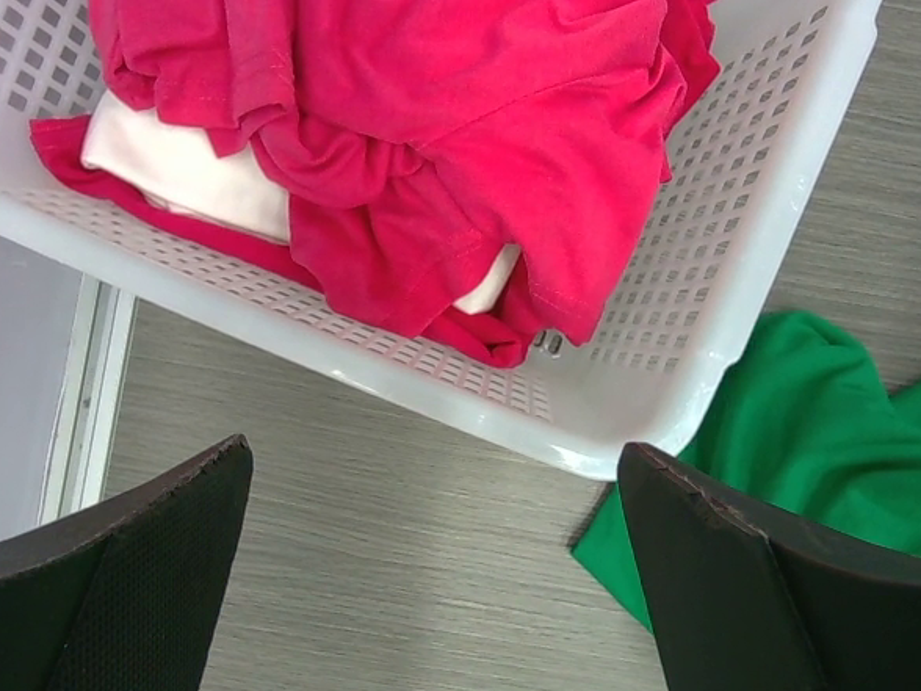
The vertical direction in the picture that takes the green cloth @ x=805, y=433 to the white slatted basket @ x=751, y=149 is up.
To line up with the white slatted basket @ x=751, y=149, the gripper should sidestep right.
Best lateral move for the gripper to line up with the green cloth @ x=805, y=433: right.
